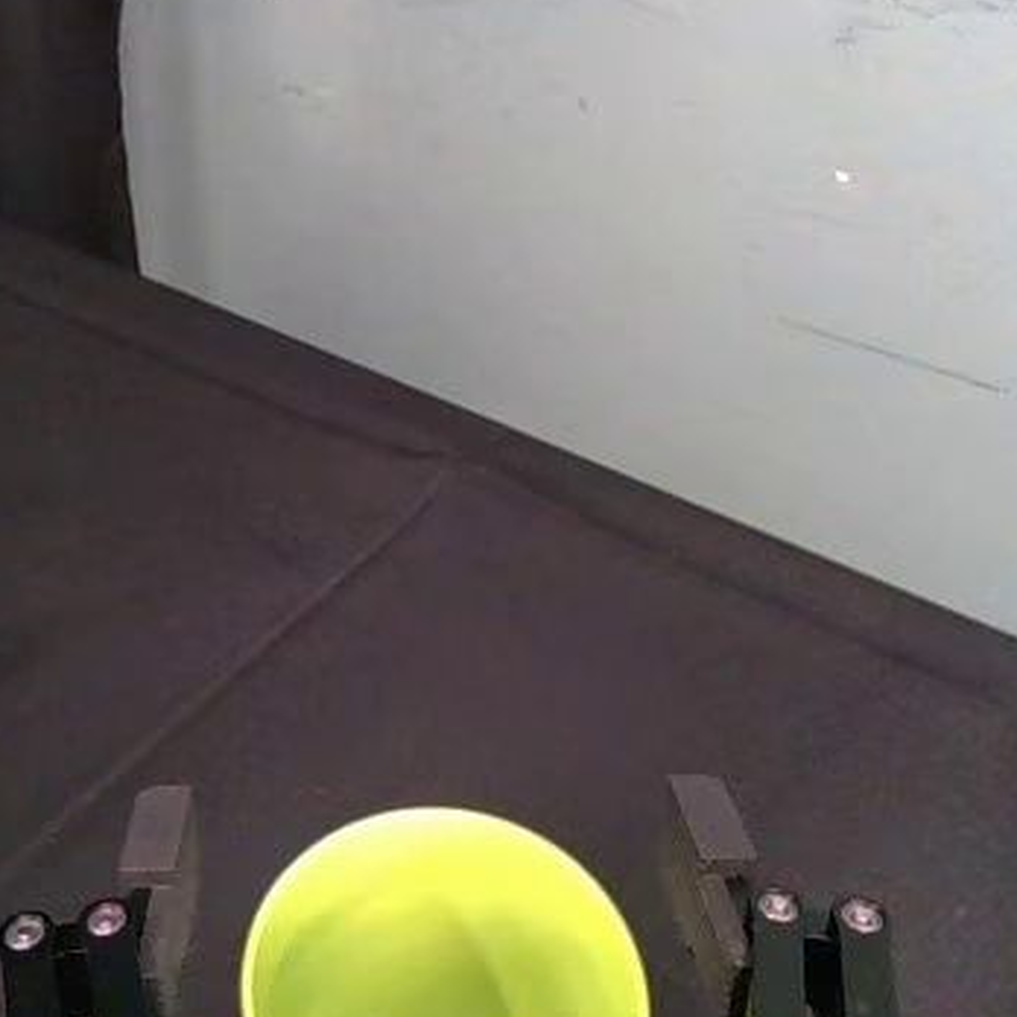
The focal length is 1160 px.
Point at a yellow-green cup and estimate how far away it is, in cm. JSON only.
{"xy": [425, 930], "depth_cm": 21.2}
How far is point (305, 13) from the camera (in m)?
0.776
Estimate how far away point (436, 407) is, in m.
0.484
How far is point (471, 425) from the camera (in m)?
0.474
